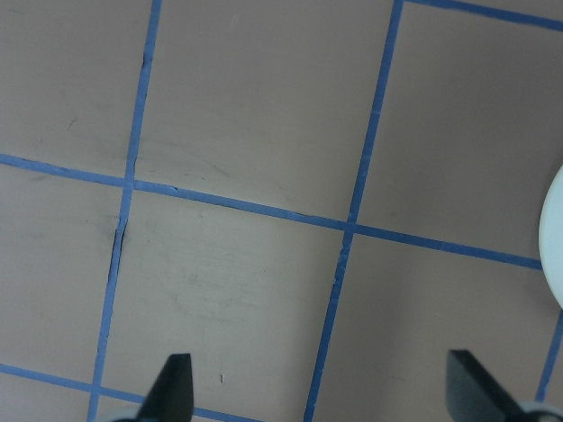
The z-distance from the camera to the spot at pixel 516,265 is 43.0 cm.
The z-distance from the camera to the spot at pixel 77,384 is 47.0 cm.
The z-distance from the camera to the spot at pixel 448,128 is 42.0 cm.
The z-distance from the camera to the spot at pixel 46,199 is 44.9 cm.
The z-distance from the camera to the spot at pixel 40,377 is 47.1 cm.
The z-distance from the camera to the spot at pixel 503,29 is 40.8 cm.
